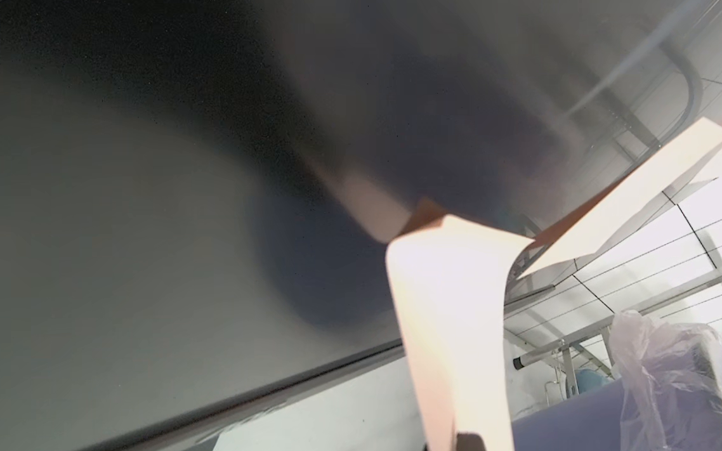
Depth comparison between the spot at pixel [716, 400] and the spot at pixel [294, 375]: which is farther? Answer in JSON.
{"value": "spot at pixel [716, 400]"}
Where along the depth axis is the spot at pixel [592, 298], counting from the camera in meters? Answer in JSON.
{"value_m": 0.594}
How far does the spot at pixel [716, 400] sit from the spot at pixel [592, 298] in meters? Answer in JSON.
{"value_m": 0.414}
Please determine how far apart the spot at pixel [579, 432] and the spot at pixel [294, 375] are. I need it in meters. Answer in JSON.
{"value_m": 0.243}
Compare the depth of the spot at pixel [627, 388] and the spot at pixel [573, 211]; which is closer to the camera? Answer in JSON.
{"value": "spot at pixel [573, 211]"}
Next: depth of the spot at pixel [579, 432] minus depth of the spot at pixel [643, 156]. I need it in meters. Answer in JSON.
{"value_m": 0.156}
